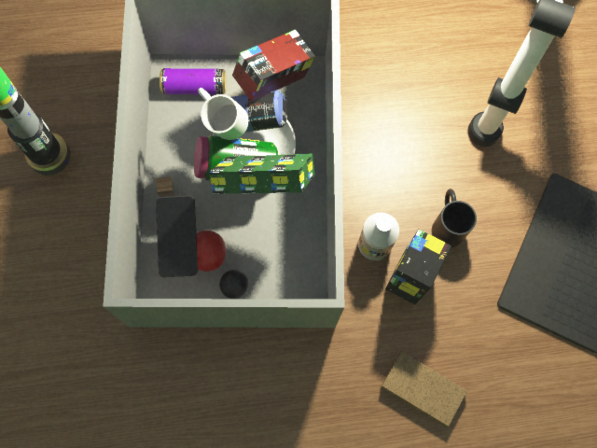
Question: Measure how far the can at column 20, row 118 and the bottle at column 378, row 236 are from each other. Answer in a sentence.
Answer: The distance is about 2.2 feet.

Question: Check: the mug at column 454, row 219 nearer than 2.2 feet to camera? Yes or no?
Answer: no

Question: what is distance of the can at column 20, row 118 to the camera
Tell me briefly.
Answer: Around 4.4 feet.

